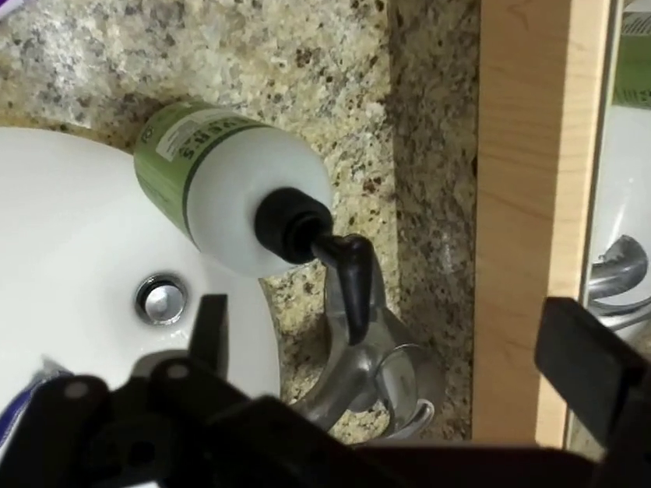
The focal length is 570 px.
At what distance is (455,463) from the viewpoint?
0.09 m

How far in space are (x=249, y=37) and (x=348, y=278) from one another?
0.642ft

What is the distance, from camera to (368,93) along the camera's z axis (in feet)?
1.28

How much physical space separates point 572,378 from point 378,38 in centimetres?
28.9

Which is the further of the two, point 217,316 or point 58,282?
point 58,282

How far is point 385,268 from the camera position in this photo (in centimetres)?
45.1

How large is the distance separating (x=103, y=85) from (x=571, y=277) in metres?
0.27

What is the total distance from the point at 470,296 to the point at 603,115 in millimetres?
148

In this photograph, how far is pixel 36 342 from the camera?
1.412ft

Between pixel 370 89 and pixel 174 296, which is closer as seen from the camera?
pixel 370 89

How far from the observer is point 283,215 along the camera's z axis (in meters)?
0.22

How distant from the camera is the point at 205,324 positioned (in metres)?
0.14

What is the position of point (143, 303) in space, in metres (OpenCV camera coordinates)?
(-0.163, 0.054, 0.500)

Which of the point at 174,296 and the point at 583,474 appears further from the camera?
the point at 174,296

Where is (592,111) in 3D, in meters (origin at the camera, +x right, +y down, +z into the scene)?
(0.129, -0.064, 0.290)

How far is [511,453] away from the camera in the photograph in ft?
0.32

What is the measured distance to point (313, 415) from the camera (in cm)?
37.8
